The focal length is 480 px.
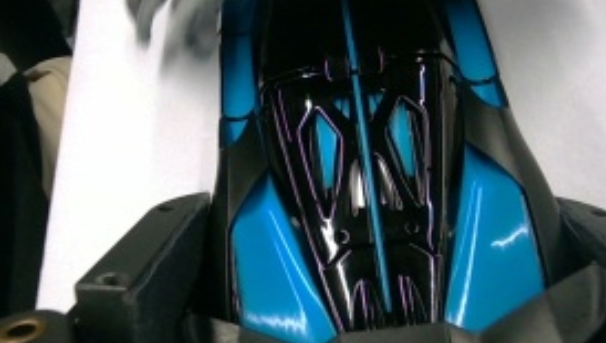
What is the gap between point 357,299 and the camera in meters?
0.07

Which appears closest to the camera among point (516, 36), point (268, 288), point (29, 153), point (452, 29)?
point (268, 288)

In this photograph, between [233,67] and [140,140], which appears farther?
[140,140]

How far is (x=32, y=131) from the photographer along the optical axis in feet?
0.89

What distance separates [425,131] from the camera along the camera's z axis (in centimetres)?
8.5

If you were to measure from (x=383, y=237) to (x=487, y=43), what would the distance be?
46 mm

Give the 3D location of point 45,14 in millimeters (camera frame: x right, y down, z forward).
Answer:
(-236, -144, 456)

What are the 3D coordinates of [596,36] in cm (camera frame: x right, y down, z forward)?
(8.1, -3.7, 13.0)

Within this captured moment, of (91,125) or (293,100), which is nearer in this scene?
(293,100)

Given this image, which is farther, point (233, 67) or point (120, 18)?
point (120, 18)

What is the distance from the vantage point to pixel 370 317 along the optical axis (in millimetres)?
72

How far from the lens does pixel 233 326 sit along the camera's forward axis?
2.73 inches

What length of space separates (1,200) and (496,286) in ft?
0.71

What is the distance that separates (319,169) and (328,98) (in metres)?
0.01

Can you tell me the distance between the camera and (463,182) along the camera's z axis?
3.15 inches

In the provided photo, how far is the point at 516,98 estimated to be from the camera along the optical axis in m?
0.12

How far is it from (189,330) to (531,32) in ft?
0.40

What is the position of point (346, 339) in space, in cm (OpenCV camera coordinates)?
(0.6, 2.3, 6.4)

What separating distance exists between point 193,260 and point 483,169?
51 millimetres

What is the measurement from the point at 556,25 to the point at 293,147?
0.10 m

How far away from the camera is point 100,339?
0.06 m

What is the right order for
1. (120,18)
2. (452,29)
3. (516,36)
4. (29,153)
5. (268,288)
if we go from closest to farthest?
(268,288), (452,29), (516,36), (120,18), (29,153)

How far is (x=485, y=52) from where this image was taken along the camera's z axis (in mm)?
92
